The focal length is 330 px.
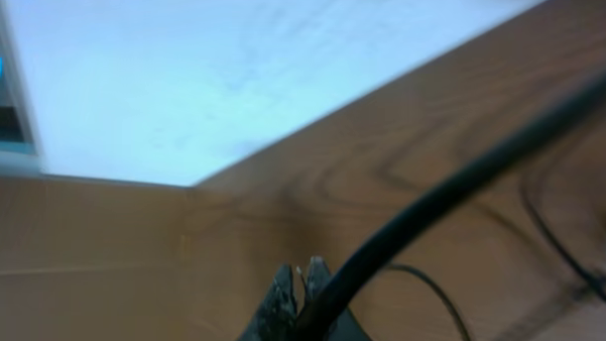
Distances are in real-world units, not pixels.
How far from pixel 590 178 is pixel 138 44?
38.6cm

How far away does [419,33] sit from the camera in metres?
0.304

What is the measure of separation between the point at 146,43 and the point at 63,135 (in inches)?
14.99

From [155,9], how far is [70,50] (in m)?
0.128

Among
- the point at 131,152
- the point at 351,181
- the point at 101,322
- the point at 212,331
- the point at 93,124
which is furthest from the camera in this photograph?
the point at 101,322

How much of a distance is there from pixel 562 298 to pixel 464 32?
22.9 centimetres

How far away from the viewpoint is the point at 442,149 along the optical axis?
1.037ft

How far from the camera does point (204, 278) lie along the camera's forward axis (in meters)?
0.777

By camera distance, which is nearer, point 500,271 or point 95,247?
point 500,271

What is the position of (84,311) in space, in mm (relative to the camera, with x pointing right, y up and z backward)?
(-512, -329, -742)

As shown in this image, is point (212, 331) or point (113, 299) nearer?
point (212, 331)

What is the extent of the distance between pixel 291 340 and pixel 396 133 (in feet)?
1.083

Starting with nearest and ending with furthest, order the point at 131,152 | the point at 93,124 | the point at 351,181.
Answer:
the point at 351,181
the point at 93,124
the point at 131,152

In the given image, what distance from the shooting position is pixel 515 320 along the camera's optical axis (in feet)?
0.821

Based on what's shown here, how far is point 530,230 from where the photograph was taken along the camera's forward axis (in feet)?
0.819

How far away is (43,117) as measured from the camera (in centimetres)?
49.1

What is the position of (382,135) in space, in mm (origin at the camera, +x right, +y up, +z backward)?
(91, 40, -378)

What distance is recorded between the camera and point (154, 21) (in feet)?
0.921

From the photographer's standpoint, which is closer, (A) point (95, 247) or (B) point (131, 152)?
(B) point (131, 152)

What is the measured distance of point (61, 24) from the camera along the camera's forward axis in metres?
0.283

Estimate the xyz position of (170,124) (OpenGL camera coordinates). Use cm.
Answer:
(-20.9, 7.3, -51.1)

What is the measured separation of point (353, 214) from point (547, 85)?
0.227 m

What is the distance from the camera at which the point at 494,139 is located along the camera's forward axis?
0.915 ft
